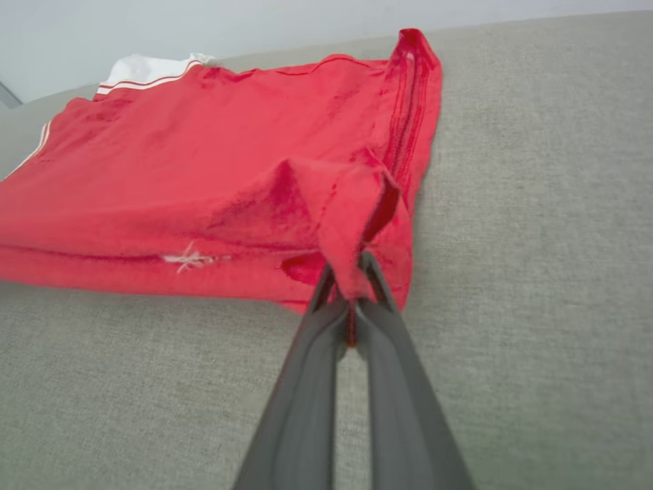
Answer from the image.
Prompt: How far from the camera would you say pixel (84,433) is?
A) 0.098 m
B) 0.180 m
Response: B

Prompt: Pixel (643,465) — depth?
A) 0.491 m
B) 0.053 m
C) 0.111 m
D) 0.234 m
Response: C

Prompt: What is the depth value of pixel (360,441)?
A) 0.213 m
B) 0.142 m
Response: B

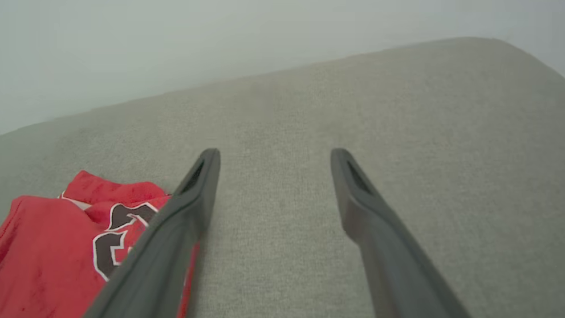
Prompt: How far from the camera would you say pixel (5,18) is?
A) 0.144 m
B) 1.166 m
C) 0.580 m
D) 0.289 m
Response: C

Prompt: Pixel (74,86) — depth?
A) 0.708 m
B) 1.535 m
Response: A

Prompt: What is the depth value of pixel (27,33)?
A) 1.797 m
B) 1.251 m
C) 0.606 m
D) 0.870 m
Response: C

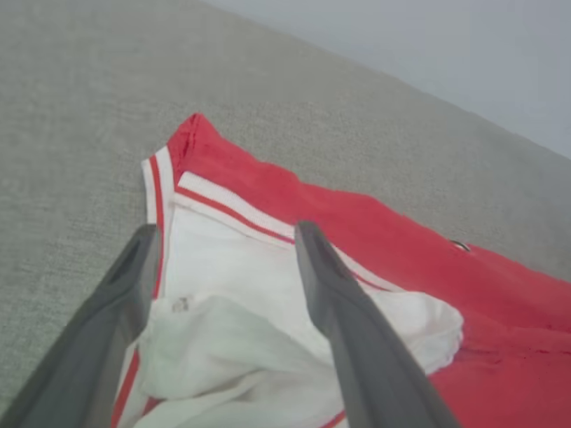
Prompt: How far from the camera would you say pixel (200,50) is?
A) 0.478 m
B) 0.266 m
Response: B

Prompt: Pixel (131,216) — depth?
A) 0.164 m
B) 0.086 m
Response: A

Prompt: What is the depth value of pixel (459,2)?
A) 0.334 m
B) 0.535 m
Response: B

